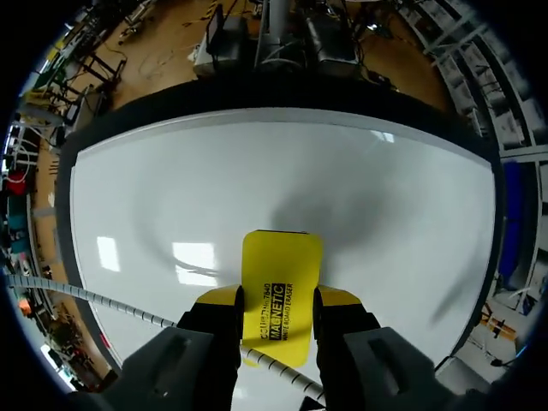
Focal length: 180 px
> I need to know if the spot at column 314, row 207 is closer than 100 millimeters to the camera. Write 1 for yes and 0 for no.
0
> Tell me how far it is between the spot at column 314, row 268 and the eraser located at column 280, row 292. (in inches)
I get 0.9 inches.
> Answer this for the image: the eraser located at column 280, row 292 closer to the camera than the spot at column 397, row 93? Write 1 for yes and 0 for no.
1
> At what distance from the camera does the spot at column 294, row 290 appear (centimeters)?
Around 9.5 centimeters.
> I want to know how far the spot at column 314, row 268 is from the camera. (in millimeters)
Maybe 98 millimeters.
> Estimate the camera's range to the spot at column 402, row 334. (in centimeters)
Somewhere near 18.0 centimeters.
